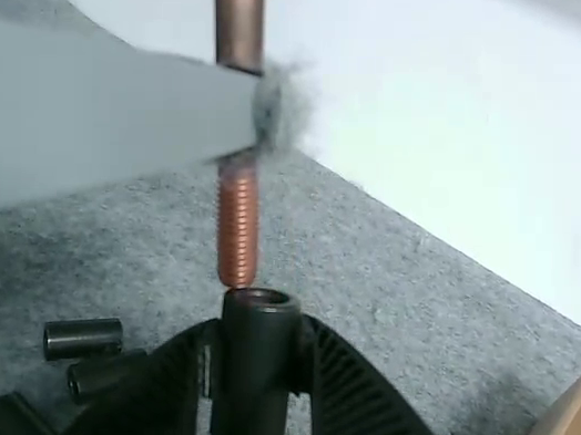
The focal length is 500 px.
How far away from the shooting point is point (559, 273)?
1.423ft

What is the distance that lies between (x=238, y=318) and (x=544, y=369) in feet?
1.10

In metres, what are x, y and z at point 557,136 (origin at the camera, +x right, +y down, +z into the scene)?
(0.212, -0.064, 0.405)

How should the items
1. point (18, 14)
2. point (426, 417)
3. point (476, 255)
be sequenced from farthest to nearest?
1. point (18, 14)
2. point (476, 255)
3. point (426, 417)

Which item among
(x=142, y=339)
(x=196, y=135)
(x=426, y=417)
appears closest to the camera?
(x=196, y=135)

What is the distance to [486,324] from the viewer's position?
38.6 centimetres

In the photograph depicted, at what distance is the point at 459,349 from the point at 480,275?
117 millimetres

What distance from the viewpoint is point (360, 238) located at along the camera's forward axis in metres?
0.42

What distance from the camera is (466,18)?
1.359 ft

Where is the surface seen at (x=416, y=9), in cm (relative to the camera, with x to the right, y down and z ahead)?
(10.6, -17.6, 43.2)

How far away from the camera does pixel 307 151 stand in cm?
52.7

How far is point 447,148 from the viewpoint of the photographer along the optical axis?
17.80 inches

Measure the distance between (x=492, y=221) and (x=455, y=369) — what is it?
0.17m

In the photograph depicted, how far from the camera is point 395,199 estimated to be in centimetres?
49.2

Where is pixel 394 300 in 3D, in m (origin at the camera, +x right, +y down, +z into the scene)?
(0.077, 0.062, 0.369)

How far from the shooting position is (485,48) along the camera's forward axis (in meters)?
0.41

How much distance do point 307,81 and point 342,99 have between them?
0.136 ft

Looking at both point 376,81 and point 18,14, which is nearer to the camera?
point 376,81

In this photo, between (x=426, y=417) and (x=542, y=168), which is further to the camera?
(x=542, y=168)

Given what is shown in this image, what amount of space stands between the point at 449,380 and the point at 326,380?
24.8 centimetres

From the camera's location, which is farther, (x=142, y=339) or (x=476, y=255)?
(x=476, y=255)

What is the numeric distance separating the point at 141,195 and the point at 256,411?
27.7 cm

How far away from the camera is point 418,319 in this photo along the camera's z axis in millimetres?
360
